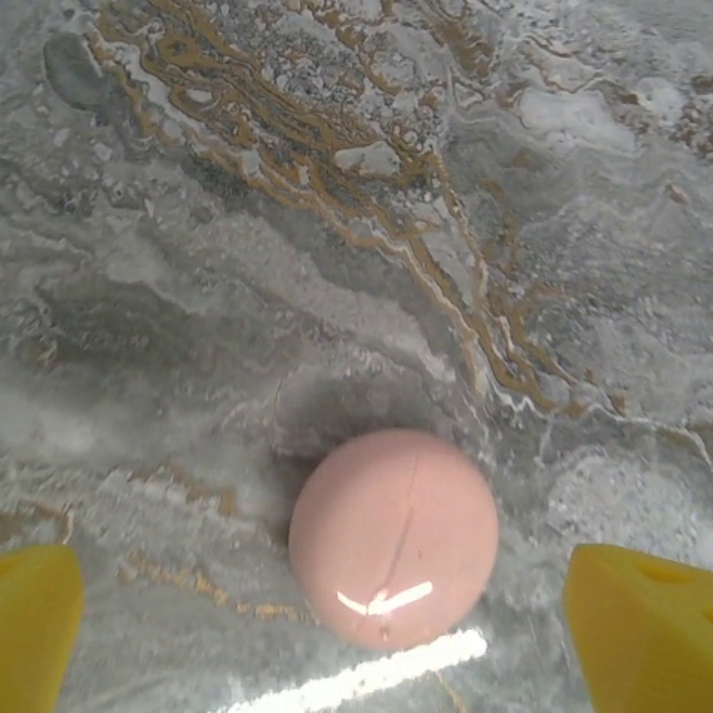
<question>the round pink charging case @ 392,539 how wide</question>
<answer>4.7 cm</answer>
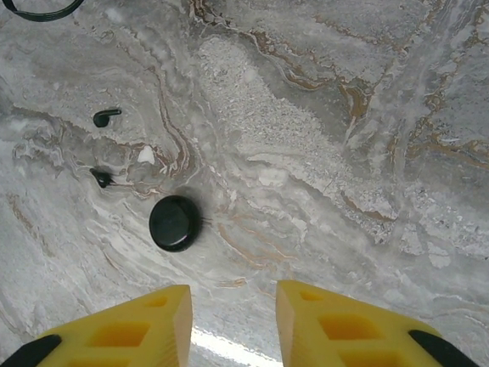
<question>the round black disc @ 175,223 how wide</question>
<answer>4.7 cm</answer>
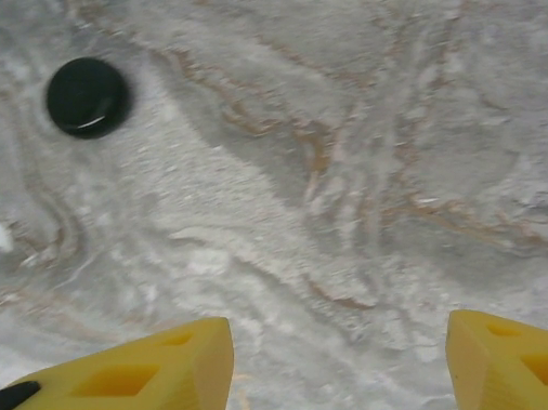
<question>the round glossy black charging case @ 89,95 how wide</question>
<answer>4.8 cm</answer>
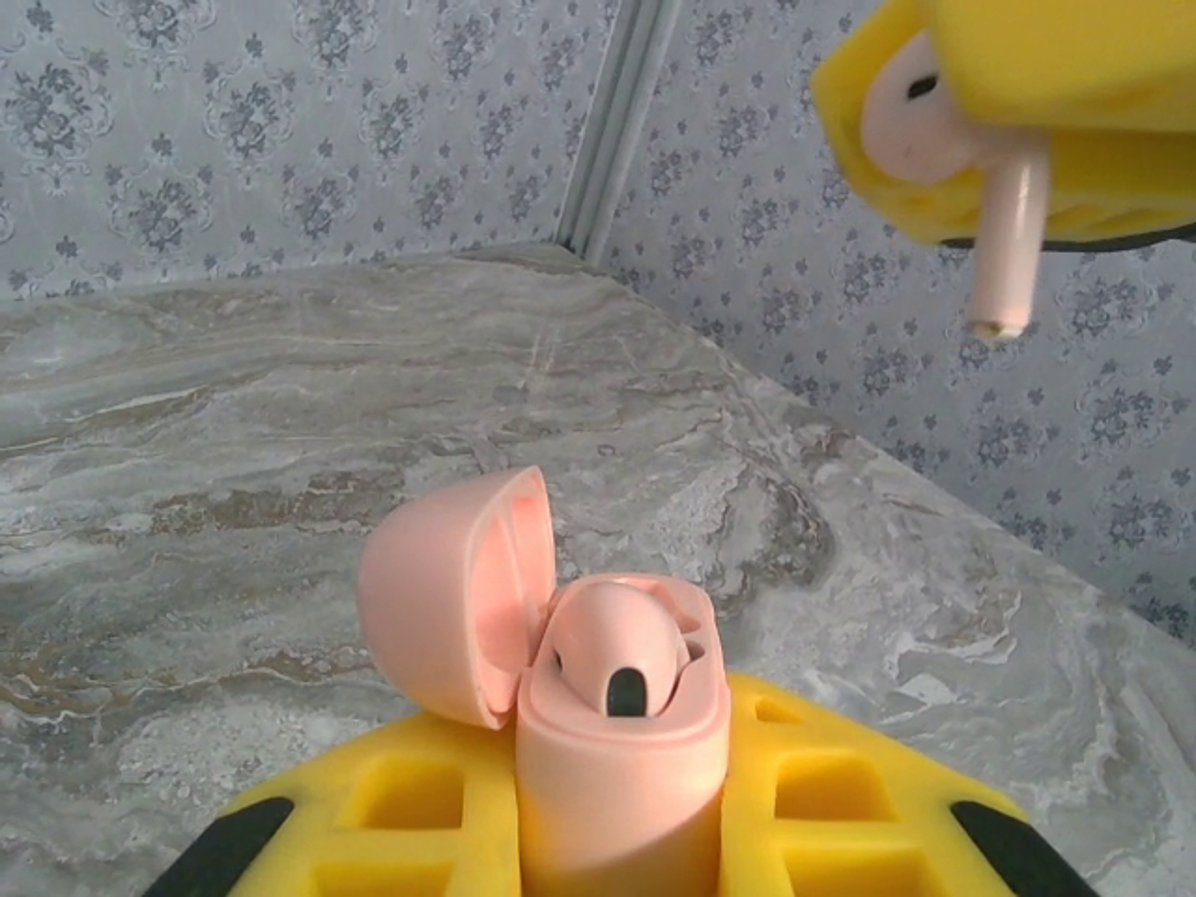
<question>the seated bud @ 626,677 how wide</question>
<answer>1.1 cm</answer>
